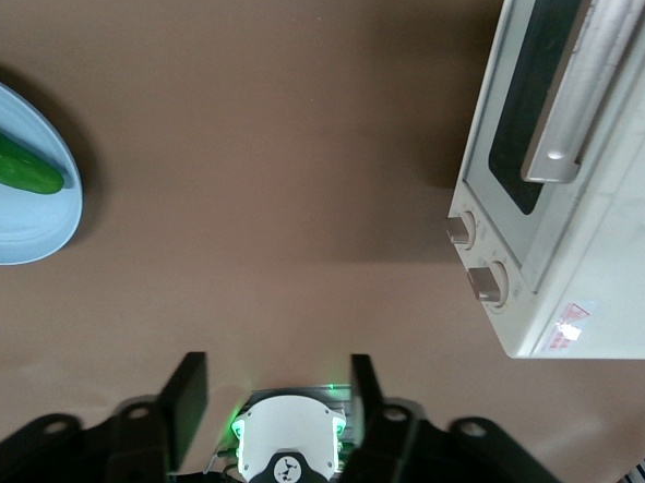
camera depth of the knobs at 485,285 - 0.332m.
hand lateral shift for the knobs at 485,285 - Right: 0.147m.
